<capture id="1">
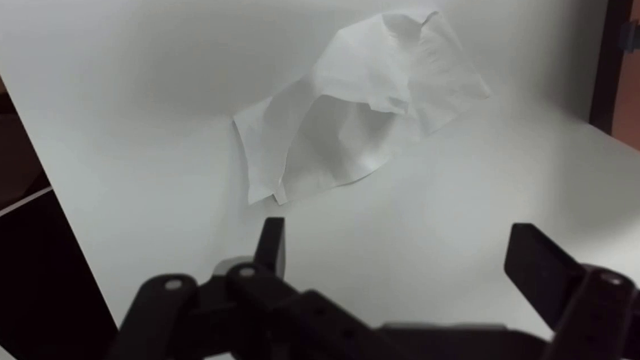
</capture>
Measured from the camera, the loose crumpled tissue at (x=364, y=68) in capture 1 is 345 millimetres away.
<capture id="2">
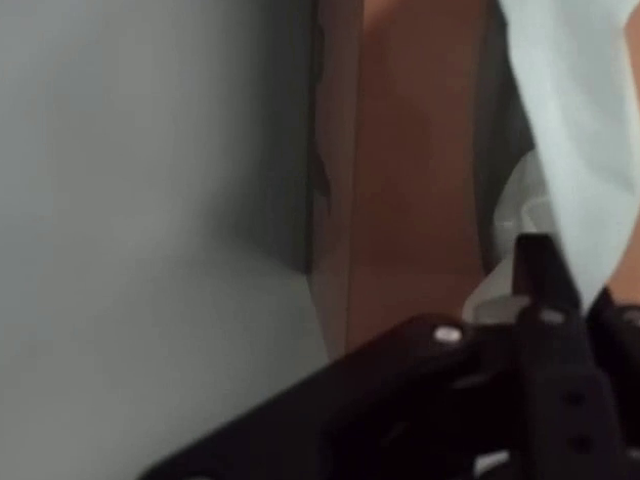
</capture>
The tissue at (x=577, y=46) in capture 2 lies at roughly 141 millimetres from the camera.
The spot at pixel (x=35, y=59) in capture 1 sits 387 millimetres from the camera.
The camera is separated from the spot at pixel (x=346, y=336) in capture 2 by 256 millimetres.
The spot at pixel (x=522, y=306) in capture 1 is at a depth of 406 millimetres.
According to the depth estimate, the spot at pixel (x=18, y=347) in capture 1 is 917 millimetres from the camera.
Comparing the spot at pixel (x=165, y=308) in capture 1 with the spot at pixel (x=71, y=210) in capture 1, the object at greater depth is the spot at pixel (x=71, y=210) in capture 1.
